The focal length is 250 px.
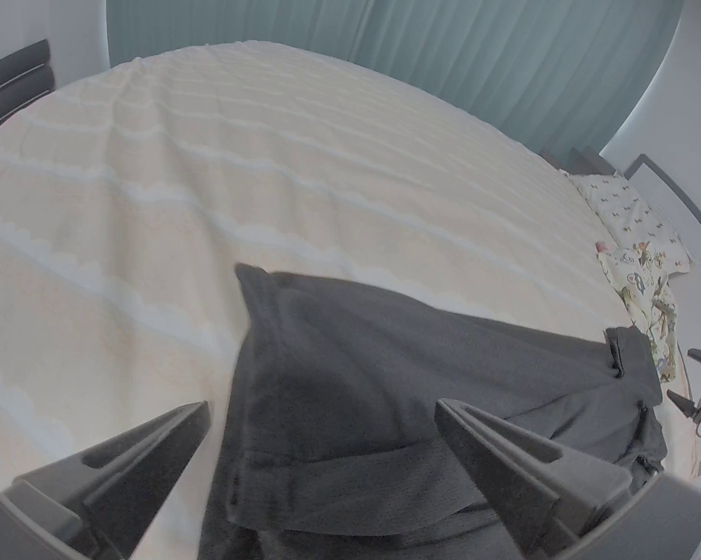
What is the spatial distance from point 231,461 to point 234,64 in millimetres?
646

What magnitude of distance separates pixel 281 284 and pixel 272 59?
2.374 ft

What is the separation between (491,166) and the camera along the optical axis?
1.432ft

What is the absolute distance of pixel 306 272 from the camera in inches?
5.31

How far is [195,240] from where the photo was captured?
0.12 metres

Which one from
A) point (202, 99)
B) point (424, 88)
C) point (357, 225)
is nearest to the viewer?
point (357, 225)

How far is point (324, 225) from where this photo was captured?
163 mm

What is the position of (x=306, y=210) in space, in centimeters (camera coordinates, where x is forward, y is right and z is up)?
(16.6, -3.0, 4.8)

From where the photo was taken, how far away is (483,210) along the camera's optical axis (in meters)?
0.28

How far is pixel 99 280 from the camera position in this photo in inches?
3.51

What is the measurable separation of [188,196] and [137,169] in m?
0.06

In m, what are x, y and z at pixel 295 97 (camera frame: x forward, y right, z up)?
(0.320, -0.076, 0.280)

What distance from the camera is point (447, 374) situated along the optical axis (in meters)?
0.13

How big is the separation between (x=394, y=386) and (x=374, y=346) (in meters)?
0.02

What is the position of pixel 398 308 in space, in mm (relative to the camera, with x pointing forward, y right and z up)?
(142, 28, -16)

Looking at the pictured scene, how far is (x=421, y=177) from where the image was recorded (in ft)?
0.89

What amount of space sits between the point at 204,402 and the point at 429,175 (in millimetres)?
309

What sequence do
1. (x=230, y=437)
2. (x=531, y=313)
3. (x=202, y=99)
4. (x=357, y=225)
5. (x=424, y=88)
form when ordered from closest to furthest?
1. (x=230, y=437)
2. (x=357, y=225)
3. (x=531, y=313)
4. (x=202, y=99)
5. (x=424, y=88)

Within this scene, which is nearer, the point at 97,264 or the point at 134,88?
the point at 97,264

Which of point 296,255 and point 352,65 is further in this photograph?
point 352,65

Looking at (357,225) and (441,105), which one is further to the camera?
(441,105)

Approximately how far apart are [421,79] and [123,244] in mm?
1522

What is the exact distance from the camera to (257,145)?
0.20 meters
